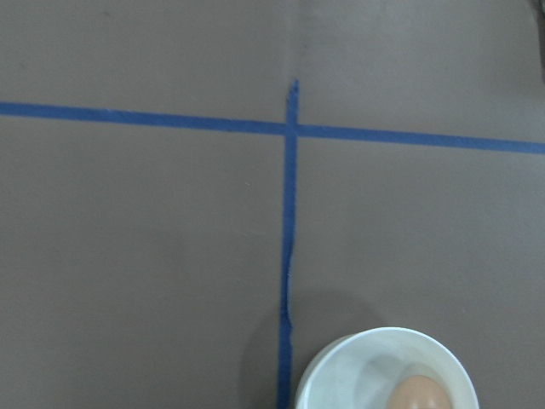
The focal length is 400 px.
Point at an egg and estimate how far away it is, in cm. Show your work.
Pixel: (419, 392)
Edges: (392, 392), (445, 392)
Apparent size = 445 - 392 = 53 px
True size ~ 3.6 cm
Depth = focal length * true size / apparent size = 400 * 3.6 / 53 = 27.2 cm
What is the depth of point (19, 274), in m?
0.262
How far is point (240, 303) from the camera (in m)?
0.283
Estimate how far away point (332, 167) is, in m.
0.309
